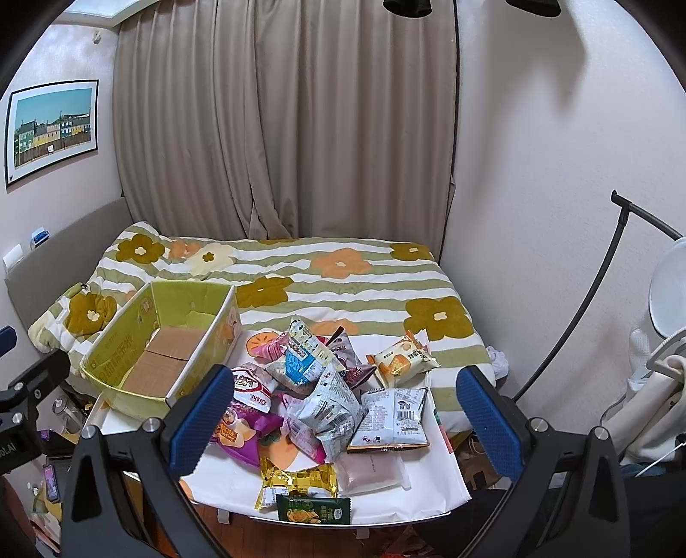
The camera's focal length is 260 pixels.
[request] Give me the depth of the desk near x=428, y=502. I need it in centimetres.
[reply] It's 29.6cm away.
[request] Is the gold packet near x=297, y=479 further back in the scene than the orange-and-white bun packet near x=400, y=360? (yes/no)
[reply] No.
[request] What distance is there between the orange-and-white bun packet near x=400, y=360 and the flat white packet near x=392, y=418 in centimetres?
[reply] About 13.1cm, straight-line.
[request] Is the camera more than 30cm away from the flat white packet near x=392, y=418? (yes/no)
[reply] Yes.
[request] the spot at x=177, y=189 or the spot at x=355, y=104 nearer to camera
[reply] That's the spot at x=355, y=104.
[request] What's the camera's distance to the spot at x=438, y=297 in centimetres?
[reply] It's about 108.0cm away.
